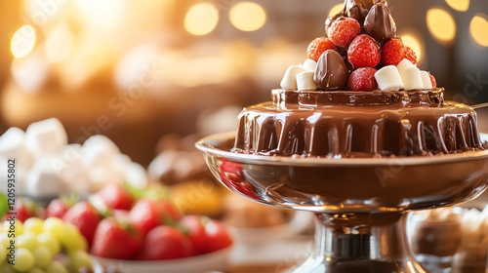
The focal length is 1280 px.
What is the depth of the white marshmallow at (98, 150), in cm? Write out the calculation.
Edges: (83, 163), (115, 143)
True span ≈ 4.1 cm
Apparent span = √((115 − 83)² + (163 − 143)²) = 38 px
Depth = focal length × true span ÷ apparent span = 1280 × 4.1 ÷ 38 = 138.1 cm
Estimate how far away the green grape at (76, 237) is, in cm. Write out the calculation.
Edges: (69, 222), (69, 251)
True span ≈ 2.4 cm
Apparent span = 251 − 222 = 29 px
Depth = focal length × true span ÷ apparent span = 1280 × 2.4 ÷ 29 = 105.9 cm
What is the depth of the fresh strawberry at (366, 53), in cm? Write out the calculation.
Edges: (364, 34), (364, 67)
True span ≈ 2.3 cm
Apparent span = 67 − 34 = 33 px
Depth = focal length × true span ÷ apparent span = 1280 × 2.3 ÷ 33 = 89.2 cm
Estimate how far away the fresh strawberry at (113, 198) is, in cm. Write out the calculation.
Edges: (107, 185), (129, 209)
True span ≈ 3.2 cm
Apparent span = √((129 − 107)² + (209 − 185)²) = 33 px
Depth = focal length × true span ÷ apparent span = 1280 × 3.2 ÷ 33 = 124.1 cm
